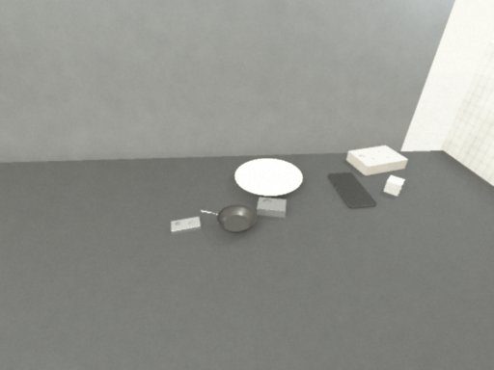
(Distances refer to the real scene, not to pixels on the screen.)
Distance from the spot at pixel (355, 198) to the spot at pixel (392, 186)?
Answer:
4.2 inches.
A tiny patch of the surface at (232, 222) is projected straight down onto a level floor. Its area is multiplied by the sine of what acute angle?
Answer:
89°.
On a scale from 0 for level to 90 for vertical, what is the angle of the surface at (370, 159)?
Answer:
0°.
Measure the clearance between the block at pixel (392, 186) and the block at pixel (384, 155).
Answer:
2.4 inches.
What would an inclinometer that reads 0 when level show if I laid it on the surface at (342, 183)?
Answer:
1°.
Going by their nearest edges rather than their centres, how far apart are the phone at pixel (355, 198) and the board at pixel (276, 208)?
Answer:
5.8 inches.
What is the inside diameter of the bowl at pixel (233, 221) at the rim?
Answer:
3.3 inches.
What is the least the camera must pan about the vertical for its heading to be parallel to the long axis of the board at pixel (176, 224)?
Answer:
76°.
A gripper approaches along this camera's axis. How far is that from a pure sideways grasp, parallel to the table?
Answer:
35°.
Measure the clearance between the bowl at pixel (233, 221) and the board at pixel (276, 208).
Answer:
0.6 inches.
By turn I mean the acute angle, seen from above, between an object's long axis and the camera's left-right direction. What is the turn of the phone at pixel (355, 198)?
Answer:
83°.
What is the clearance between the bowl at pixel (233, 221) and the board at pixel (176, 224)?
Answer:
1.5 inches.
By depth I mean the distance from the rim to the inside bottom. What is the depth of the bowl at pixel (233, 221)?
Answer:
0.8 inches.
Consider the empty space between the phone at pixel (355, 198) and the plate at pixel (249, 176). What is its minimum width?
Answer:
3.3 inches.
